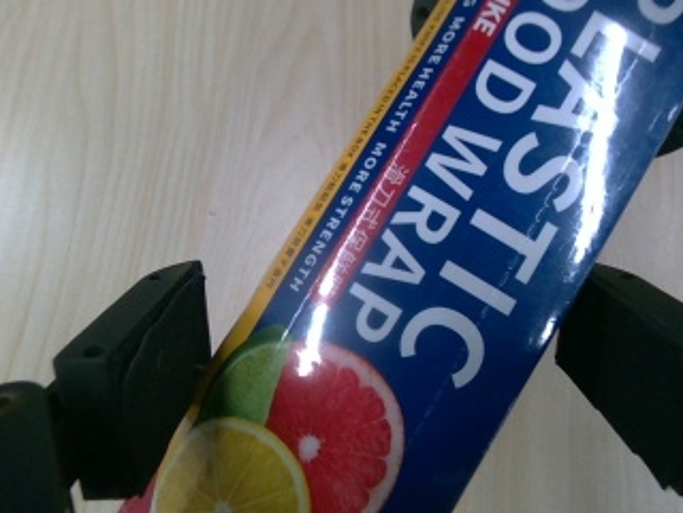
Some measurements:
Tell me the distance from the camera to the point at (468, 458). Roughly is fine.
8 cm, roughly.

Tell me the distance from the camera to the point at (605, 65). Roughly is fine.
8 cm, roughly.

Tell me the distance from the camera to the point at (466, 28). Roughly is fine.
8 cm, roughly.

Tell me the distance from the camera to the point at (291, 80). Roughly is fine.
24 cm, roughly.

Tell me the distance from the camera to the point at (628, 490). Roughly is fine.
19 cm, roughly.

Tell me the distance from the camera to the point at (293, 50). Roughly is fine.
24 cm, roughly.

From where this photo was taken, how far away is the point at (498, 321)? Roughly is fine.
The depth is 8 cm.

